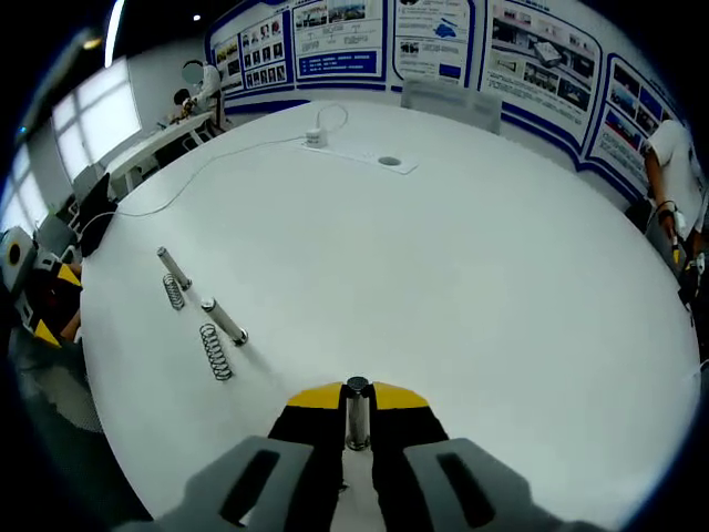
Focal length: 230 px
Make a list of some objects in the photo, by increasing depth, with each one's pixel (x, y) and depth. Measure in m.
- metal coil spring: [219, 366], 0.161 m
- metal coil spring: [171, 286], 0.203 m
- white power adapter: [316, 137], 0.409 m
- gray chair: [473, 108], 0.684 m

